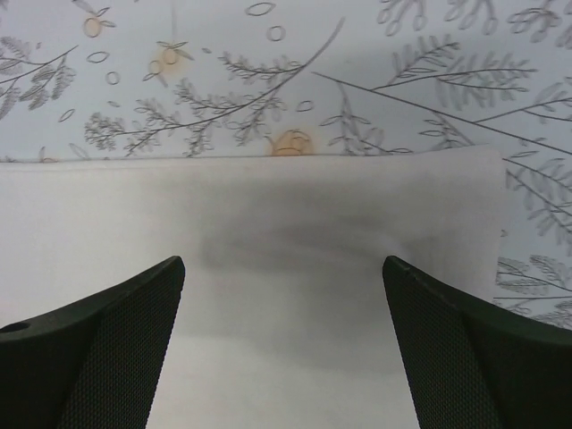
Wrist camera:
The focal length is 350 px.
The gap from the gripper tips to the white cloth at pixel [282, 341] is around 50 millimeters.
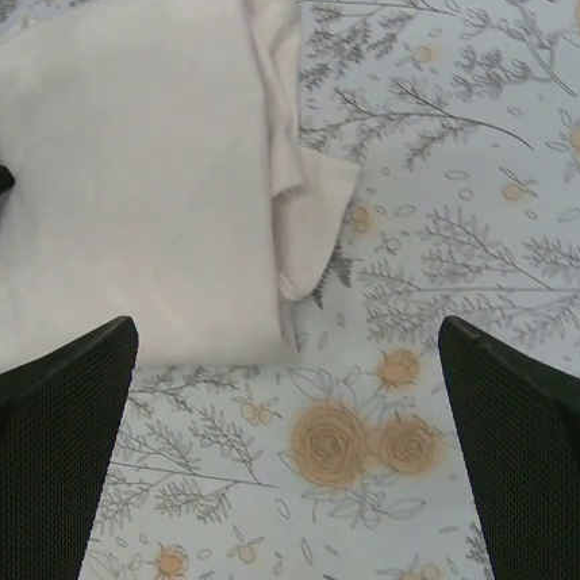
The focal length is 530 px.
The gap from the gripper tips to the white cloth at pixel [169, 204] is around 182 millimeters.
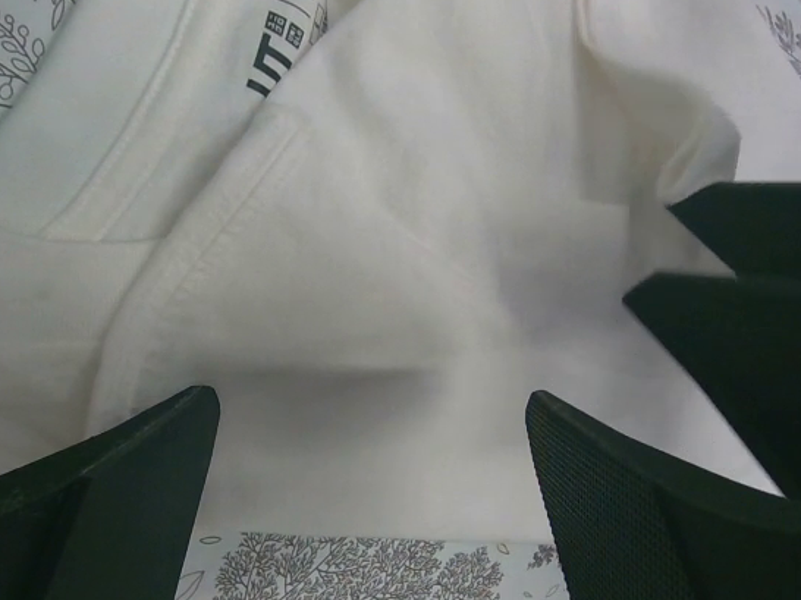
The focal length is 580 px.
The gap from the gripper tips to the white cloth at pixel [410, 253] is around 52 millimeters.
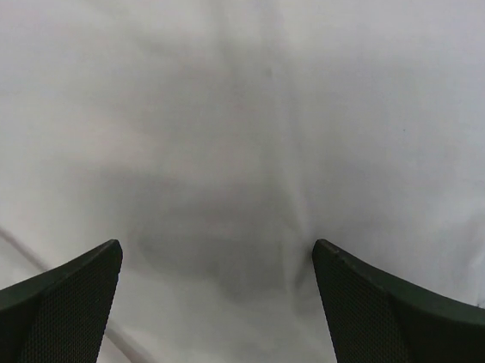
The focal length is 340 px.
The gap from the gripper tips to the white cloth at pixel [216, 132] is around 50 millimeters.
